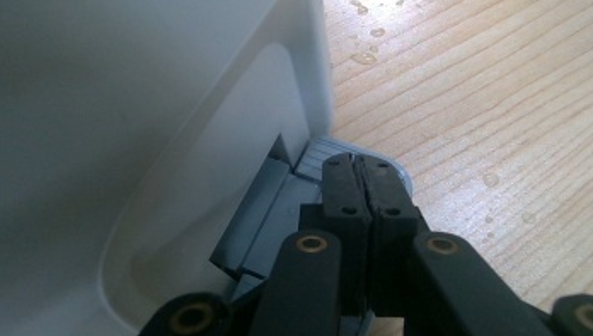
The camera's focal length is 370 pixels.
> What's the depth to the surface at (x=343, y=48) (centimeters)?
16.7 cm
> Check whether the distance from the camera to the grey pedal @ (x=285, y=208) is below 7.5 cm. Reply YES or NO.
NO
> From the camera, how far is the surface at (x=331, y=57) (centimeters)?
16.6 cm
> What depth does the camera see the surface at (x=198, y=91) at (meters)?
0.068 m
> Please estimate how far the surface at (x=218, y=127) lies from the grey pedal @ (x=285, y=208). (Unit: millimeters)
30 mm
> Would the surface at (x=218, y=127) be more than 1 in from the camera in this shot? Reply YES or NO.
YES
